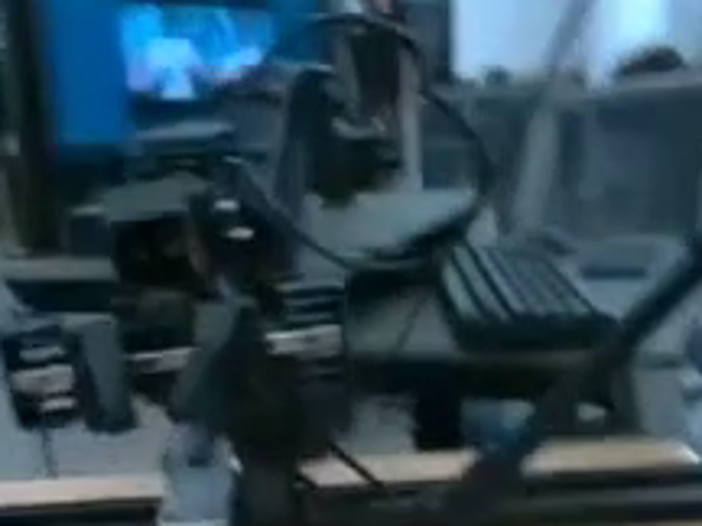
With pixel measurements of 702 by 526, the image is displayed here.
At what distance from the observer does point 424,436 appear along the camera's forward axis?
3.491 feet

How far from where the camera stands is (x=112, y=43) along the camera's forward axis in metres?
1.20

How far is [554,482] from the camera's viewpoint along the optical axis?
2.655ft

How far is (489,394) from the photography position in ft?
3.36

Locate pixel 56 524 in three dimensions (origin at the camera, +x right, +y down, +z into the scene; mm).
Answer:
(-227, 201, 775)

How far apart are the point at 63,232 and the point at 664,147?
110.1 cm

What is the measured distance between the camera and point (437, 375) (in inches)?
40.40

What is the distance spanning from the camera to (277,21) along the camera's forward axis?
1.54m

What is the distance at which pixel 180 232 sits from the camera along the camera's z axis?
1.809 ft

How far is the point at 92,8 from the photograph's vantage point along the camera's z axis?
45.87 inches

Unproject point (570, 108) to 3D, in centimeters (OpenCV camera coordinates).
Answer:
(32.4, -22.8, 170.9)

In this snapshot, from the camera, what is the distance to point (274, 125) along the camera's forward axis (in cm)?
75.5

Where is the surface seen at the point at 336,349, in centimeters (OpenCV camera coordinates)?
(-0.9, 4.6, 56.3)

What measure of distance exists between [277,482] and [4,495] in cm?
26.5
